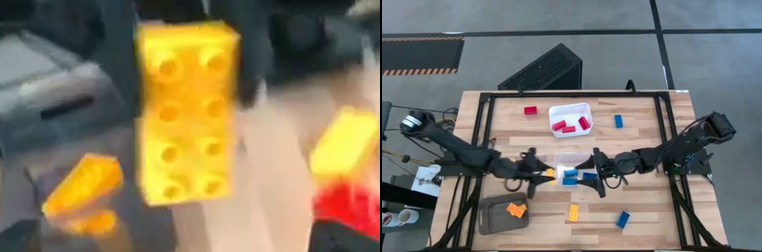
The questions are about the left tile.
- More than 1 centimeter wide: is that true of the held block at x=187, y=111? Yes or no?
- yes
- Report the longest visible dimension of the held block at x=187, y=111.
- 6.2 centimeters
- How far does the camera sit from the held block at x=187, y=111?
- 18.1 centimeters
